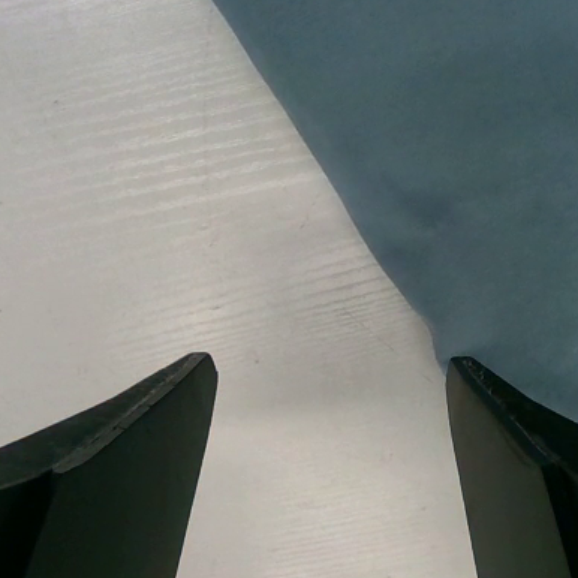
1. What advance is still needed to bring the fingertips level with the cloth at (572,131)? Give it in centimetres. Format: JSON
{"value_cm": 7.9}
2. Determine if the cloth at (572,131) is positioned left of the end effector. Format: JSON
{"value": false}
